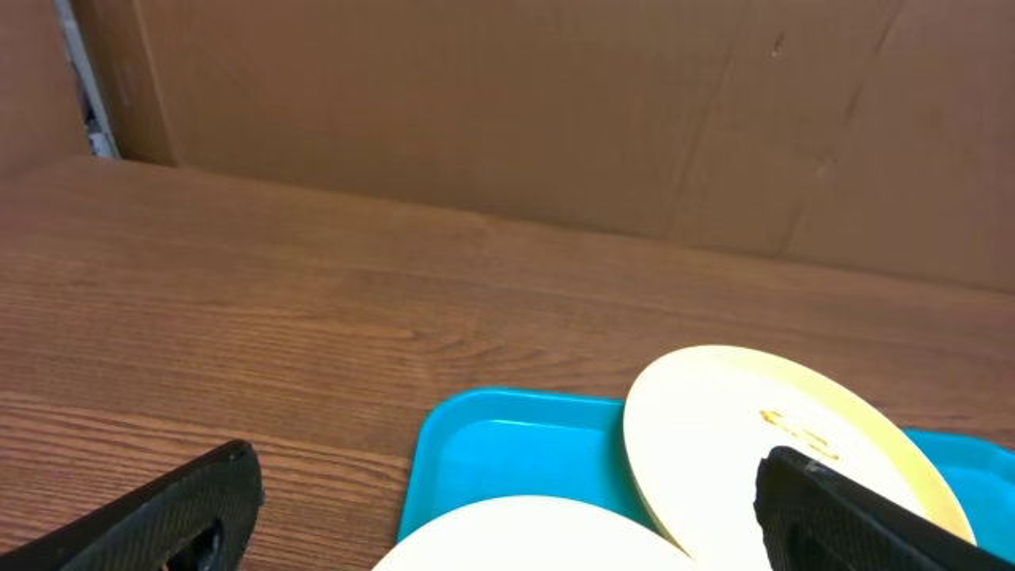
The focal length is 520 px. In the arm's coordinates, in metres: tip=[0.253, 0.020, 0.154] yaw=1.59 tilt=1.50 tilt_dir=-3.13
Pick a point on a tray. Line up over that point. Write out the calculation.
Tray: pixel (513, 443)
Going straight down, the gripper lands: below the picture
Gap right in the picture ≈ 0.026 m
Gap up in the picture ≈ 0.159 m
Picture right, in the arm's axes = (cos(yaw), sin(yaw)) = (cos(1.59), sin(1.59)) = (-0.019, 1.000)
Picture up, in the arm's axes = (-sin(yaw), cos(yaw)) = (-1.000, -0.019)
Move = gap right * picture right + gap up * picture up = 0.026 * (-0.019, 1.000) + 0.159 * (-1.000, -0.019) = (-0.159, 0.023) m
Target = tip + move = (0.253, 0.020) + (-0.159, 0.023) = (0.094, 0.043) m
Length of the move = sqrt((-0.159)^2 + 0.023^2) = 0.161 m
Lined up already (within 0.02 m)? 0.161 >= 0.02, so no
